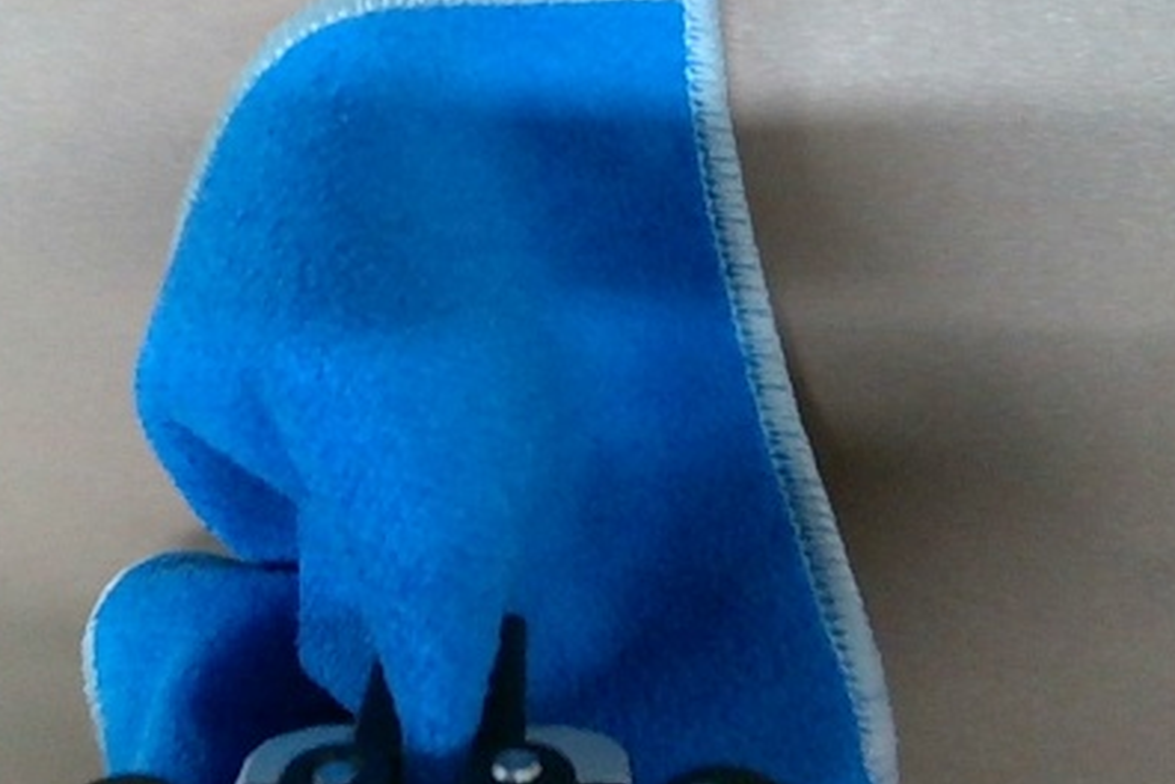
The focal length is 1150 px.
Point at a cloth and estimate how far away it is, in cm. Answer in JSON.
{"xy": [461, 381], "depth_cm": 14.8}
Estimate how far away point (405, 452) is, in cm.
13.8
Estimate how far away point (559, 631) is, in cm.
15.3
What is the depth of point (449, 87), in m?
0.179
